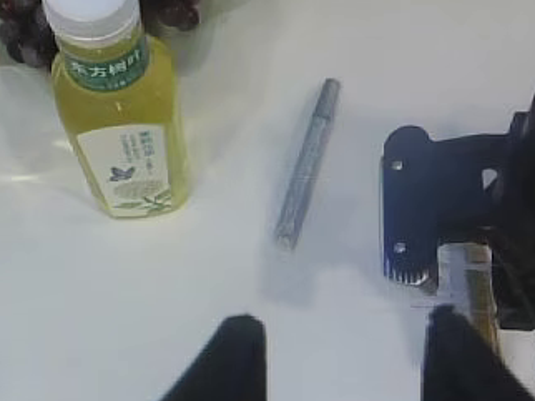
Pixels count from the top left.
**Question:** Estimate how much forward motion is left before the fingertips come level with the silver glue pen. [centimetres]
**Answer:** 40.6

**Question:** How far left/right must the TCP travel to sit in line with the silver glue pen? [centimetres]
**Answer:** 2.2 left

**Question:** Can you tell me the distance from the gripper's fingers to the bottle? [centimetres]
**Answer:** 31.1

